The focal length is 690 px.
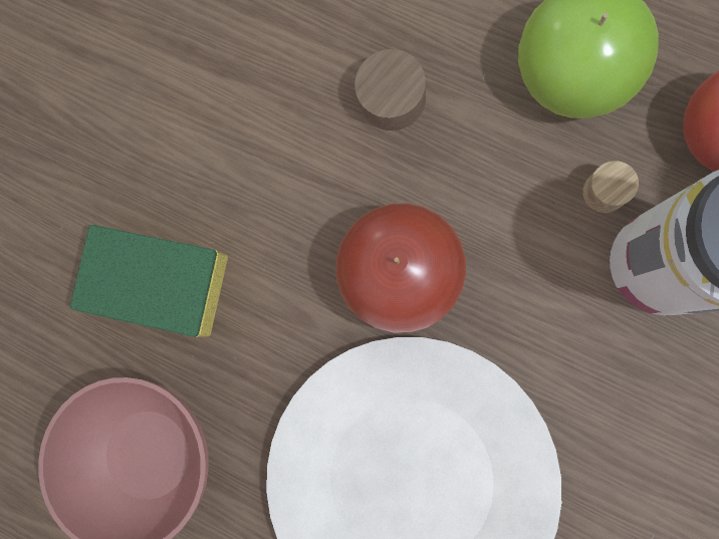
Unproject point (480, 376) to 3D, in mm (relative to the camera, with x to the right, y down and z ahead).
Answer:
(76, 67, 433)

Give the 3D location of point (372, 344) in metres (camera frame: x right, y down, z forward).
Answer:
(0.008, 0.048, 0.440)

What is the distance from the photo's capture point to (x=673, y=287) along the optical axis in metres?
0.348

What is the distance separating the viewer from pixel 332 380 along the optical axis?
1.451 feet

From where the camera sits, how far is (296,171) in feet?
1.549

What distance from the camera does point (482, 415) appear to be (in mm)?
435

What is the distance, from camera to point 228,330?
46.6cm

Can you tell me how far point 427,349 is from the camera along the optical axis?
43.7 centimetres

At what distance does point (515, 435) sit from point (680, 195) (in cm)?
17.6

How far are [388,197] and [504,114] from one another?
0.094 metres

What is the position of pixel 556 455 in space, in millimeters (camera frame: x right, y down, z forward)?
(120, 113, 422)

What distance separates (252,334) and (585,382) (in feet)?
0.717

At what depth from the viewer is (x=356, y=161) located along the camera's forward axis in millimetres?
468

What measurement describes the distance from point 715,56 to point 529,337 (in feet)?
0.712

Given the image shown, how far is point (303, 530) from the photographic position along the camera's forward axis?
17.18 inches

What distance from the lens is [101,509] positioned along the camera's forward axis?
0.446 m

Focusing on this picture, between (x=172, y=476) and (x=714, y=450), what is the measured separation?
34.5 centimetres
